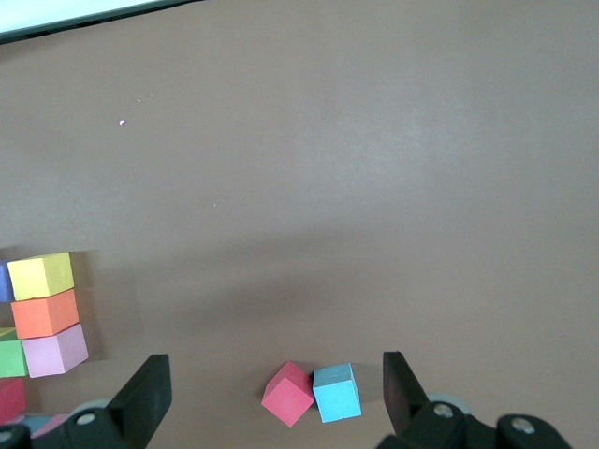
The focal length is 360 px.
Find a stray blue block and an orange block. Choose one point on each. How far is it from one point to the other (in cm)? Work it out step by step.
Stray blue block: at (335, 388), depth ≈ 55.0 cm
Orange block: at (42, 317), depth ≈ 56.6 cm
Gap across the image ≈ 47.2 cm
Depth gap = 56.6 − 55.0 = 1.6 cm
Total distance = √(gap across the image² + depth gap²) = √(47.2² + 1.6²) = 47.2 cm
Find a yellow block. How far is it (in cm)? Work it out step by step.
Location: (40, 276)
Opposite edges: (37, 256), (45, 296)
Span in the image = √((45 − 37)² + (296 − 256)²) = 41 px
Real span ≈ 6.3 cm
Distance = focal length × real span / span in the image = 360 × 6.3 / 41 = 55.3 cm
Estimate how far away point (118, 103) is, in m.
0.587
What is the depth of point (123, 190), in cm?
60.0
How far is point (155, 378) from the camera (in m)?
0.134
